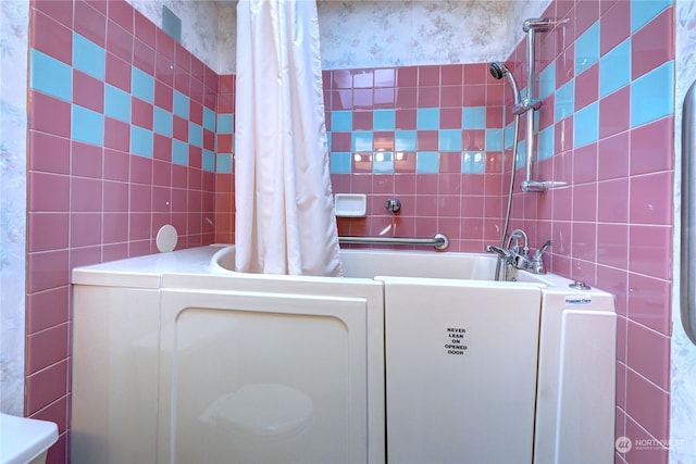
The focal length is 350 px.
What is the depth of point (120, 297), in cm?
86.1
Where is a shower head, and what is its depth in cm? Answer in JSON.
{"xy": [506, 73], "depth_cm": 118.8}
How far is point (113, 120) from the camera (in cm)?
100.5
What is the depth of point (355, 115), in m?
1.484
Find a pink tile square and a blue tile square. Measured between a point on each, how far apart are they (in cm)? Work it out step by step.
Pink tile square: pixel (653, 44), depth ≈ 68.8 cm
Blue tile square: pixel (653, 95), depth ≈ 68.8 cm
Gap across the image ≈ 10.0 cm
Depth gap = 68.8 - 68.8 = 0.0 cm
Total distance = √(gap across the image² + depth gap²) = √(10.0² + 0.0²) = 10.0 cm
